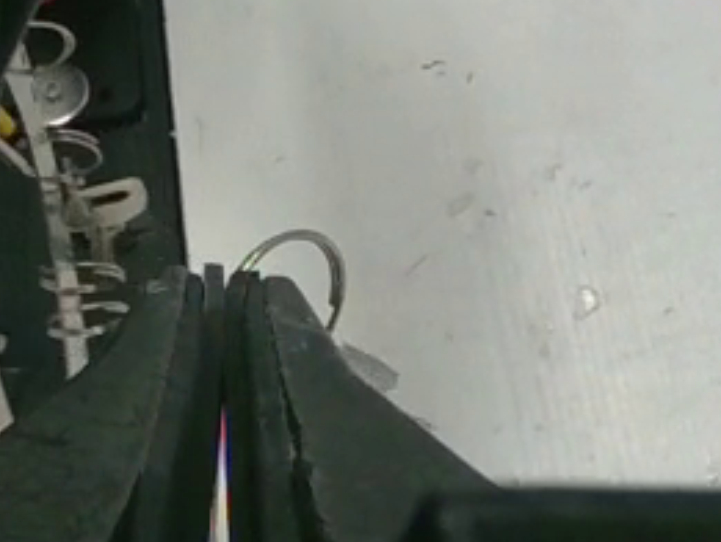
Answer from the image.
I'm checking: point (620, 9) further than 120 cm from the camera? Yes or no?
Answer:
No
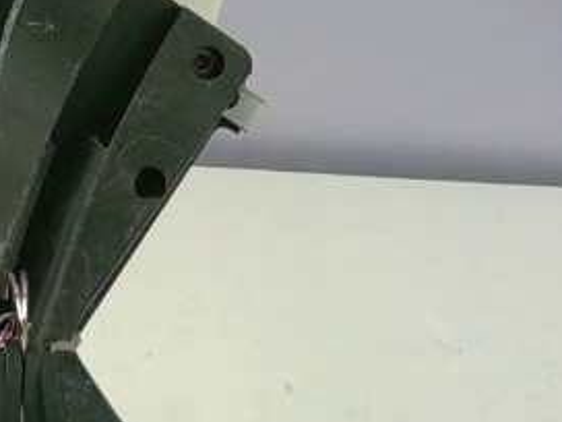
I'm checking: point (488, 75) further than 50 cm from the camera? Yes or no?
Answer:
Yes
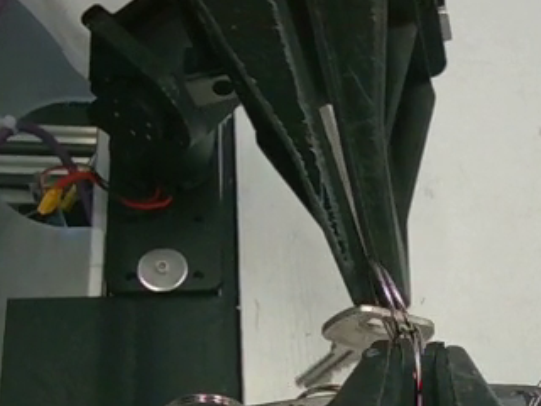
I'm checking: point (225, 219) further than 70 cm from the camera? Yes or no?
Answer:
No
